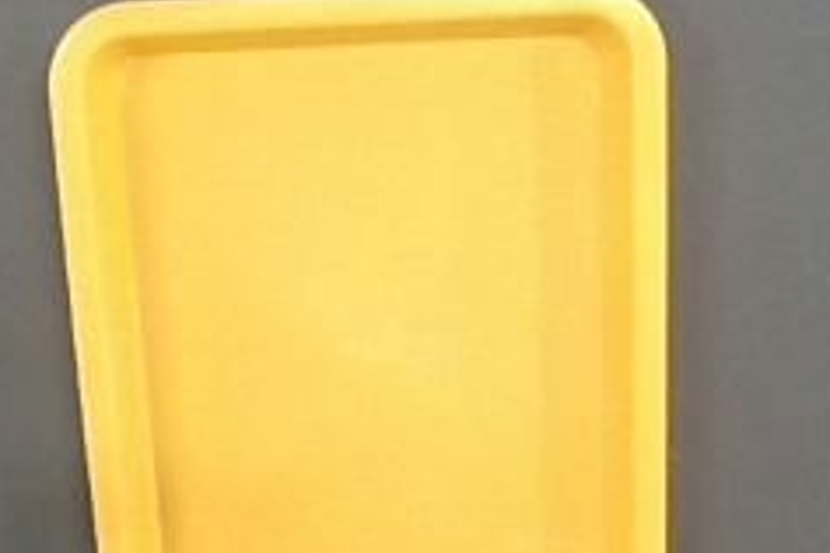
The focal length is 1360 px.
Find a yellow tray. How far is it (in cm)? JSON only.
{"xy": [369, 218], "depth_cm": 62.2}
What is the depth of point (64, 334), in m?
0.639
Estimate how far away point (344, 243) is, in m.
0.625
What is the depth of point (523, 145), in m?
0.614
